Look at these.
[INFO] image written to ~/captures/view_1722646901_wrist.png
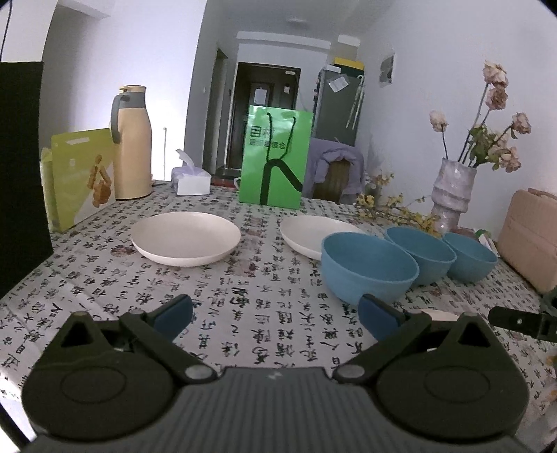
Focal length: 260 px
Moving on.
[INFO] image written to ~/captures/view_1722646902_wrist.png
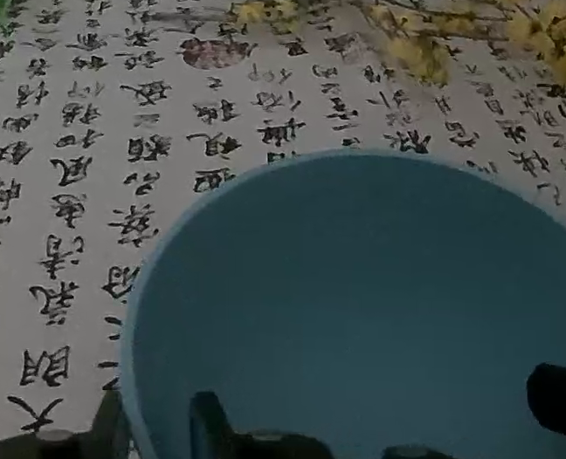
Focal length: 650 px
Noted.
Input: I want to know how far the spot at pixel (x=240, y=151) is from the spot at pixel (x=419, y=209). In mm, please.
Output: Approximately 138 mm.
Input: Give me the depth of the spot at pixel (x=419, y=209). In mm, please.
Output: Approximately 223 mm.
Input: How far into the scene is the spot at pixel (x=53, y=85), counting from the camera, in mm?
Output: Approximately 375 mm.
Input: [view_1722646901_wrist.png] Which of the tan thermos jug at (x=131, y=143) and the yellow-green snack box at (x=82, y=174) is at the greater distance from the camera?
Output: The tan thermos jug.
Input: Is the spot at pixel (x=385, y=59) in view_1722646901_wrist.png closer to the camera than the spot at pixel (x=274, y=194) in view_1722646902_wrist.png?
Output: No.
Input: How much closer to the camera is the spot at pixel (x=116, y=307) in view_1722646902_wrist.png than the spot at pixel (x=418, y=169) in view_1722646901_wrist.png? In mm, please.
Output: 1338 mm.
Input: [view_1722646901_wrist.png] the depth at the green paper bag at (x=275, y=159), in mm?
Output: Approximately 703 mm.
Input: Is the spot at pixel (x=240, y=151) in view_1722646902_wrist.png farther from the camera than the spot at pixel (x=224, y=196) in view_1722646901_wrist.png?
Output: No.
